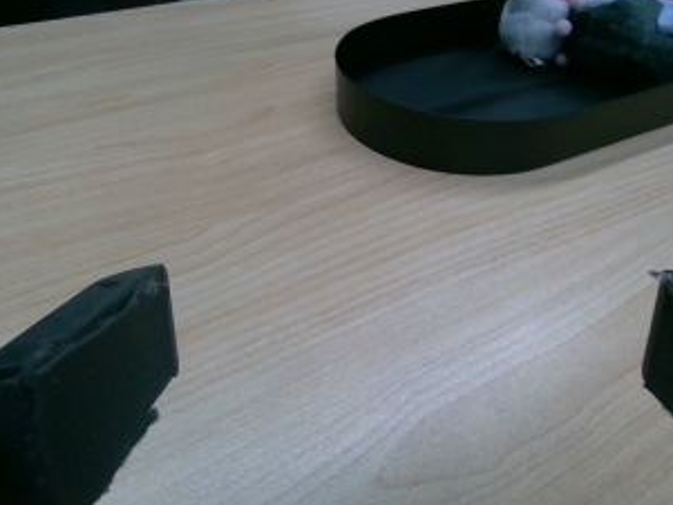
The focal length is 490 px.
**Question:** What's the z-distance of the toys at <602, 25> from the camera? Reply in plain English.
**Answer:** I'd estimate 28.4 cm.

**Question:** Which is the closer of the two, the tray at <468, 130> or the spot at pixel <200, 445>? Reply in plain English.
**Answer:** The spot at pixel <200, 445>, I think.

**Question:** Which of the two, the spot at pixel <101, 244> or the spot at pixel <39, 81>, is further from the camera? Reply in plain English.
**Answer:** That's the spot at pixel <39, 81>.

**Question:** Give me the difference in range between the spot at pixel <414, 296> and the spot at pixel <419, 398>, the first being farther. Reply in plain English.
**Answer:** Estimated 3.2 cm.

